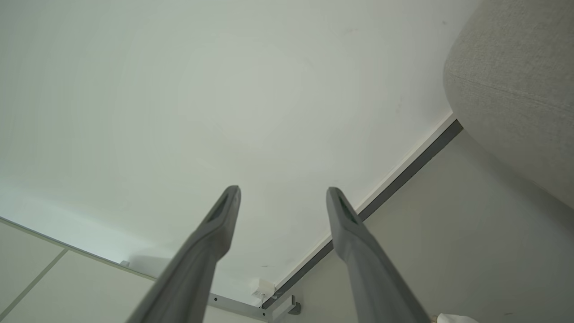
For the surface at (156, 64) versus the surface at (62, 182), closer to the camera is the surface at (156, 64).
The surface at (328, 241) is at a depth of 88.0 cm.
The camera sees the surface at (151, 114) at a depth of 62.0 cm.
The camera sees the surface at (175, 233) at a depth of 89.6 cm.
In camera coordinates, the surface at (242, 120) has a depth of 62.5 cm.
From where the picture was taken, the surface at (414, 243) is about 60.6 cm away.
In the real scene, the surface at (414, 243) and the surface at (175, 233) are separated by 86.2 cm, point to point.
